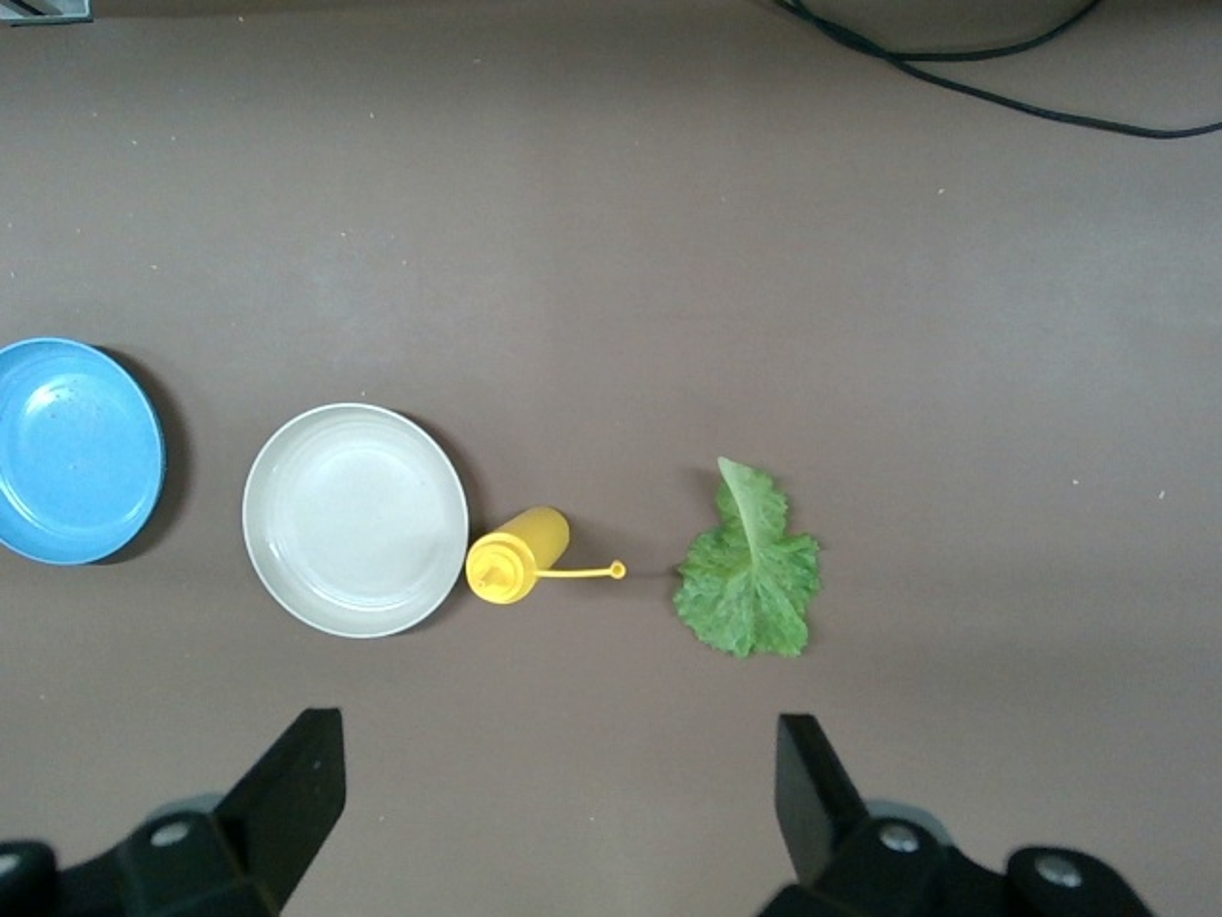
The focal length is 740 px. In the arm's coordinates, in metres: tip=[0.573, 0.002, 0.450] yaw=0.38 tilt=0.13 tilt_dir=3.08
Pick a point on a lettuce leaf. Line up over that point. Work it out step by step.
Lettuce leaf: pixel (749, 574)
Where the gripper would land: (660, 499)
Error right in the picture ≈ 0.071 m
Error up in the picture ≈ -0.057 m
Picture right, in the arm's axes = (cos(yaw), sin(yaw)) = (cos(0.38), sin(0.38)) = (0.929, 0.371)
Picture up, in the arm's axes = (-sin(yaw), cos(yaw)) = (-0.371, 0.929)
Move = error right × picture right + error up × picture up = 0.071 × (0.929, 0.371) + (-0.057) × (-0.371, 0.929) = (0.087, -0.027) m
Target = tip + move = (0.573, 0.002) + (0.087, -0.027) = (0.660, -0.025) m
Distance to move = √(0.087² + (-0.027)²) = 0.091 m
Lined up to begin with (within 0.02 m)? 0.091 ≥ 0.02, so no
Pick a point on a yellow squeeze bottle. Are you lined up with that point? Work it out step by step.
Yellow squeeze bottle: pixel (516, 554)
Where the gripper would land: (660, 499)
Error right in the picture ≈ -0.086 m
Error up in the picture ≈ -0.017 m
Picture right, in the arm's axes = (cos(yaw), sin(yaw)) = (cos(0.38), sin(0.38)) = (0.929, 0.371)
Picture up, in the arm's axes = (-sin(yaw), cos(yaw)) = (-0.371, 0.929)
Move = error right × picture right + error up × picture up = -0.086 × (0.929, 0.371) + (-0.017) × (-0.371, 0.929) = (-0.074, -0.048) m
Target = tip + move = (0.573, 0.002) + (-0.074, -0.048) = (0.499, -0.046) m
Distance to move = √((-0.074)² + (-0.048)²) = 0.088 m
Lined up (within 0.02 m)? 0.088 ≥ 0.02, so no
